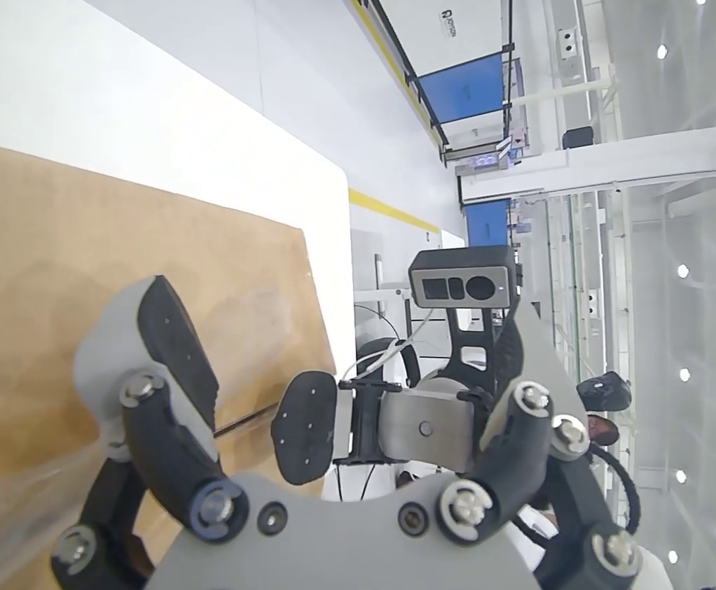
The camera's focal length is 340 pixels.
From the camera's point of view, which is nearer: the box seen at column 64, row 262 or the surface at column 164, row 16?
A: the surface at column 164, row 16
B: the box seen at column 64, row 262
B
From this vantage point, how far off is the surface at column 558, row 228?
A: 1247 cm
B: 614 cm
B
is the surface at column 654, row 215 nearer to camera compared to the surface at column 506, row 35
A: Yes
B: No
B
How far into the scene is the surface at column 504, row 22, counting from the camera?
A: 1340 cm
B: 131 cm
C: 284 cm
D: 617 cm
C
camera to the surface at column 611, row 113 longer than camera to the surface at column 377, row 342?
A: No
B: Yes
B
